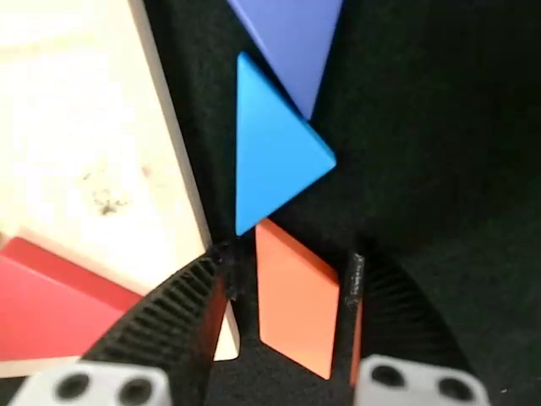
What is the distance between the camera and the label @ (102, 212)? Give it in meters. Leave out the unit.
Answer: Label not found.
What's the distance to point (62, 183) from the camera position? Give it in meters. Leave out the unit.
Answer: 0.108
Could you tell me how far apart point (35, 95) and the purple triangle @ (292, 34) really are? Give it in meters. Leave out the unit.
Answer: 0.063
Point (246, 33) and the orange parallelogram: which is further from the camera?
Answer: orange parallelogram
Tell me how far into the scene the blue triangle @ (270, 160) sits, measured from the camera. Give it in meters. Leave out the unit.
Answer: 0.095
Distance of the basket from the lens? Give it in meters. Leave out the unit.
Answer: No basket visible.
